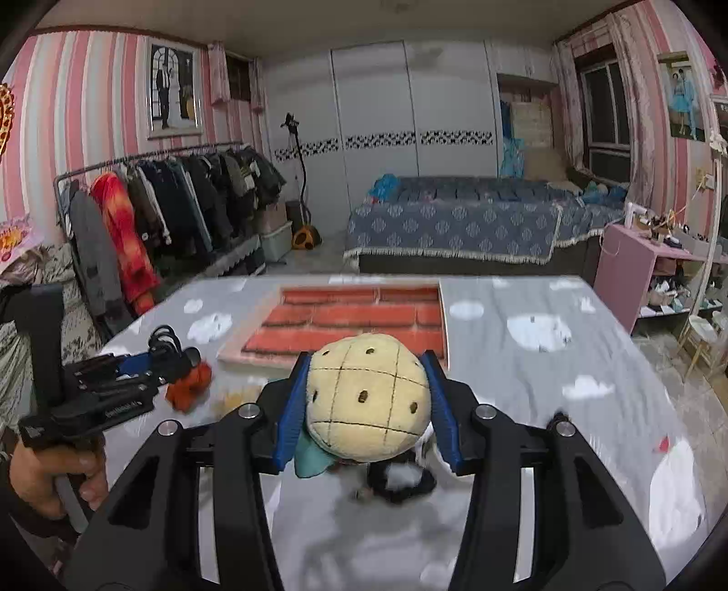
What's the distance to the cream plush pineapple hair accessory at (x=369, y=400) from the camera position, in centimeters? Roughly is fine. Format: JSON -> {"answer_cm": 9}
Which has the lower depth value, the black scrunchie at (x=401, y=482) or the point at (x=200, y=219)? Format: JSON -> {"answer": "black scrunchie at (x=401, y=482)"}
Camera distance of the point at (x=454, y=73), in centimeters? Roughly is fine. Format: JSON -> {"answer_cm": 251}
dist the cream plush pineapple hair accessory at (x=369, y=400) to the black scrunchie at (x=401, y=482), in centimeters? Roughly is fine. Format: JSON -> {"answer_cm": 20}
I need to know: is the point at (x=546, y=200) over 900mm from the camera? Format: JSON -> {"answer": true}
